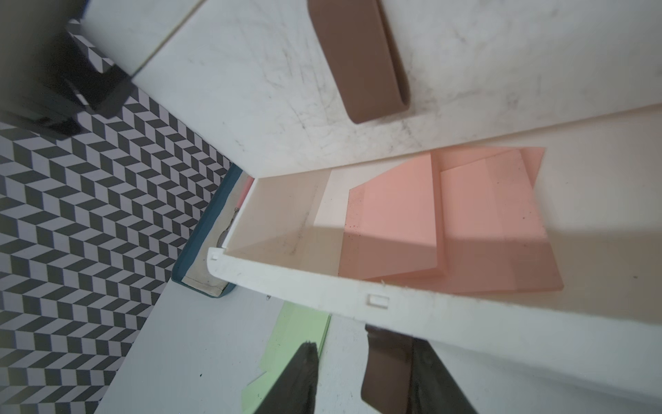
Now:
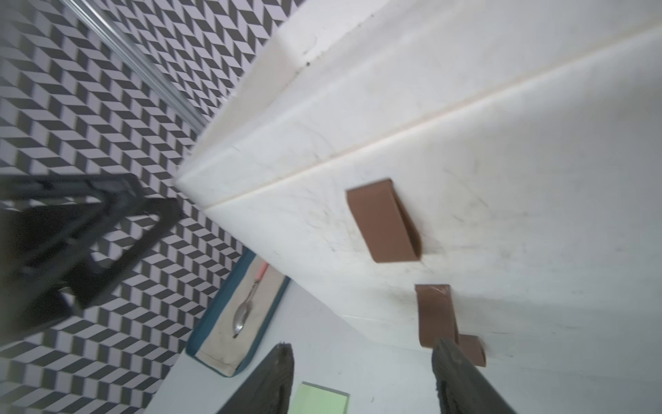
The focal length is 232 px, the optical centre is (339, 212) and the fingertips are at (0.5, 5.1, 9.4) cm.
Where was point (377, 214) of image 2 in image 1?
[355, 43]
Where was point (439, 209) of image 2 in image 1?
[433, 20]
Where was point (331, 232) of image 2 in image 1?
[298, 93]
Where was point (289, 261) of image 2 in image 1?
[255, 155]
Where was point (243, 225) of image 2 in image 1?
[189, 99]
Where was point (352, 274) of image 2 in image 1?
[329, 164]
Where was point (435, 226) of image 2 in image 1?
[427, 59]
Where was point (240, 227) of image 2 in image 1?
[187, 104]
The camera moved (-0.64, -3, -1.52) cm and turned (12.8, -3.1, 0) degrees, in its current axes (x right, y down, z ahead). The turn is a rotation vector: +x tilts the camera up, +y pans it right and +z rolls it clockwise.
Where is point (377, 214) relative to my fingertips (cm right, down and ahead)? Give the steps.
Same point in image 1: (355, 43)
Lens distortion: small
Without the rotation = (355, 43) rotated by (-12.8, 3.1, 0) degrees = (365, 112)
Disparity in y = 112 - 214 = -102 px
Pixels from centre = 112 - 212 = -100 px
Depth = (focal length * move down - pixels from centre * move ahead) / disparity = (232 * (-3) - (-100) * (-1.52)) / (-102) = (-696 - 152) / (-102) = -848 / (-102) = 8.3 cm
Right of the camera = (x - centre x) * depth / focal length = (377 - 339) * 8.3 / 232 = 1.4 cm
Down from the camera = (y - centre y) * depth / focal length = (214 - 212) * 8.3 / 232 = 0.1 cm
Offset = (right, down, depth) - fingertips = (1.4, 0.1, 8.3) - (0.5, 5.1, 9.4) = (0.9, -5.0, -1.1) cm
Between the fingers? no
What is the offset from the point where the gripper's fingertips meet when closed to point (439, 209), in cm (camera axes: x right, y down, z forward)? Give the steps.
Same point in image 1: (433, 20)
Lens distortion: small
Without the rotation = (433, 20) rotated by (-12.8, 3.1, 0) degrees = (434, 92)
Disparity in y = 92 - 209 = -117 px
Pixels from centre = 92 - 212 = -120 px
Depth = (focal length * move down - pixels from centre * move ahead) / disparity = (232 * (-3) - (-120) * (-1.52)) / (-117) = (-696 - 182.4) / (-117) = -878.4 / (-117) = 7.5 cm
Right of the camera = (x - centre x) * depth / focal length = (439 - 339) * 7.5 / 232 = 3.2 cm
Down from the camera = (y - centre y) * depth / focal length = (209 - 212) * 7.5 / 232 = -0.1 cm
Offset = (right, down, depth) - fingertips = (3.2, -0.1, 7.5) - (0.5, 5.1, 9.4) = (2.7, -5.2, -1.9) cm
Between the fingers? no
